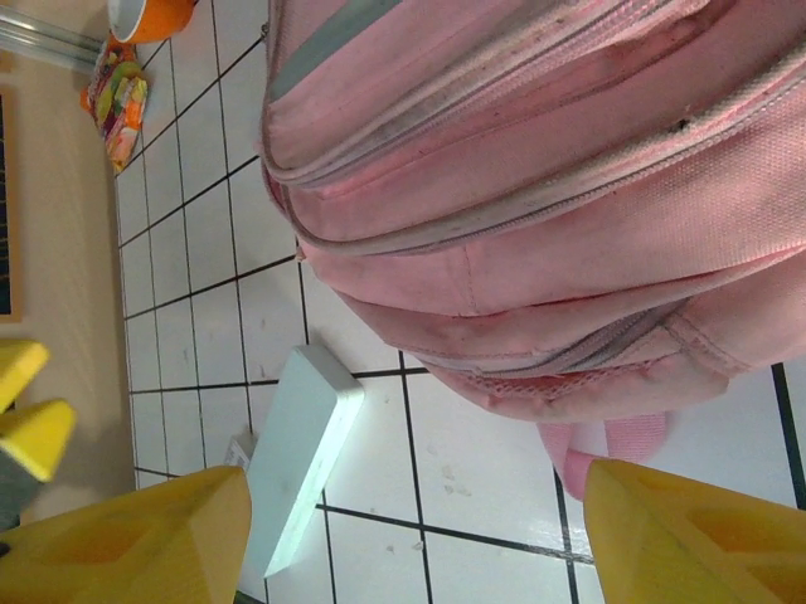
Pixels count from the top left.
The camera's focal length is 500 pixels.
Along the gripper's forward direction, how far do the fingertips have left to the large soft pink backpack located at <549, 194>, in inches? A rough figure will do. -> Roughly 3 inches
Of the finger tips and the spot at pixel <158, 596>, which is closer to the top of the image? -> The finger tips
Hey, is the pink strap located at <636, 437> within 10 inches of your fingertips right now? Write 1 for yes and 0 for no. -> 1
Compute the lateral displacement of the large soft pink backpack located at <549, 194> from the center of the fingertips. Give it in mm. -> Right 44 millimetres
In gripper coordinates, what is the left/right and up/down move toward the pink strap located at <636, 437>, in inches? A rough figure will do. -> Right 4 inches, then down 3 inches
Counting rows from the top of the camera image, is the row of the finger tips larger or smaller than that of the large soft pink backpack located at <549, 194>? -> Larger
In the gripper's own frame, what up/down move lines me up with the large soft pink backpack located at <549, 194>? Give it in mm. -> Up 34 millimetres
